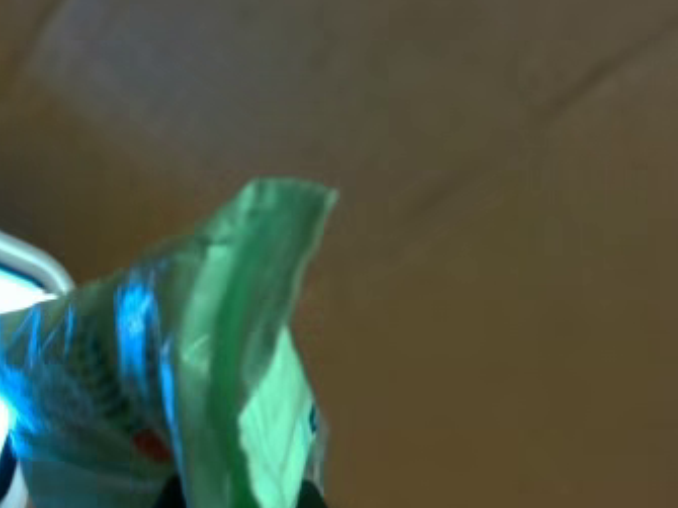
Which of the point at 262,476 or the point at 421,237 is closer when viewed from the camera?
the point at 262,476

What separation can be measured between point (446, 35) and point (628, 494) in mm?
276

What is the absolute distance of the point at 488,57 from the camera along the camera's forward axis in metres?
0.217

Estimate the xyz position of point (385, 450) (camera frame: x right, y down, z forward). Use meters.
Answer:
(0.024, 0.104, 0.351)

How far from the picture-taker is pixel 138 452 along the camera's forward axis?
0.097 metres

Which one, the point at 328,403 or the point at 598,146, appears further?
the point at 328,403

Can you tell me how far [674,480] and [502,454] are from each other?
8.8 cm

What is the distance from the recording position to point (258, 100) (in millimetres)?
228

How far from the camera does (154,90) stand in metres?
0.227

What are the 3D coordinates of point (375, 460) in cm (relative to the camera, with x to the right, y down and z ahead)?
(1.9, 11.2, 35.7)

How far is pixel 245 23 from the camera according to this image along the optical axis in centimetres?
21.1

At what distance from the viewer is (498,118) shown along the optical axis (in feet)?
0.758

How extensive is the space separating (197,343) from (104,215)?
205mm

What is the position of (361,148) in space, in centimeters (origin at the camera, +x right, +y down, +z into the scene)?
(0.7, -3.8, 24.0)

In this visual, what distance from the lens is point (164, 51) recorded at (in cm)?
21.7

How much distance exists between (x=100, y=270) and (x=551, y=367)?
20.6 cm

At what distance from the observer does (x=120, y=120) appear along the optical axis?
23.5 centimetres

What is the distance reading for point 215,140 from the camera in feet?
0.783

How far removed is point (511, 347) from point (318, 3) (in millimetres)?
172

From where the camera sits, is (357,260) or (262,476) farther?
(357,260)

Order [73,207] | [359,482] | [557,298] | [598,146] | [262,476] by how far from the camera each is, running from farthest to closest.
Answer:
[359,482] → [557,298] → [73,207] → [598,146] → [262,476]

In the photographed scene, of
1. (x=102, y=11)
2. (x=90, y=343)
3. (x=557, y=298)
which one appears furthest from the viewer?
(x=557, y=298)

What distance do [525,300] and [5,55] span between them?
22.2 cm
